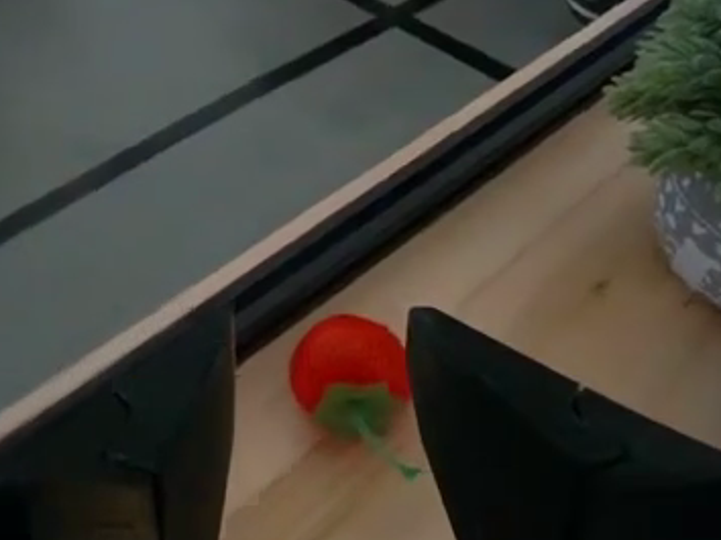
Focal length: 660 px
### To avoid a collision with the strawberry at <351, 390>, should the gripper sidestep left or right?
left

### After a forward step of 20 cm, would the gripper's fingertips sit short of the strawberry at <351, 390>?
no

### In this image, should the gripper shift left or right to narrow the gap between itself and the green stem at <369, 435>?
right

